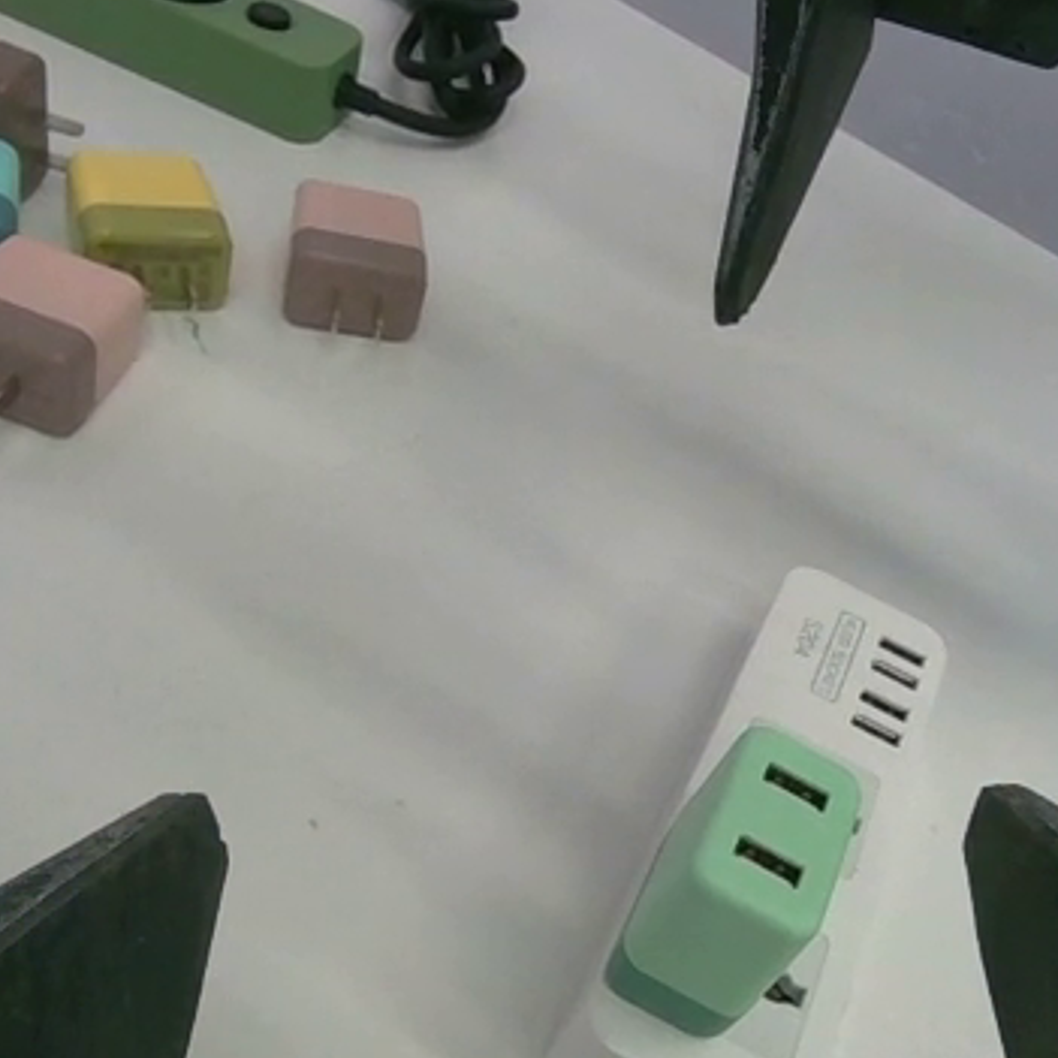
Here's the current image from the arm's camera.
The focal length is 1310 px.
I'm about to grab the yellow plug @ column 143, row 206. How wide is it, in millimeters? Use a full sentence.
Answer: The span of the yellow plug @ column 143, row 206 from edge to edge is 42 mm.
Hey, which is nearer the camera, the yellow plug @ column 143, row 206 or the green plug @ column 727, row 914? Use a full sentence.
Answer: Between the yellow plug @ column 143, row 206 and the green plug @ column 727, row 914, the one closer to the camera is the green plug.
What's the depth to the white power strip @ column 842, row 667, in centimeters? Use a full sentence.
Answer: From where the picture was taken, the white power strip @ column 842, row 667 is about 33.0 cm away.
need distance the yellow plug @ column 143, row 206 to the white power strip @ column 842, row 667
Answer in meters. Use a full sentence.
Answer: Going straight from the yellow plug @ column 143, row 206 to the white power strip @ column 842, row 667 covers 0.237 m.
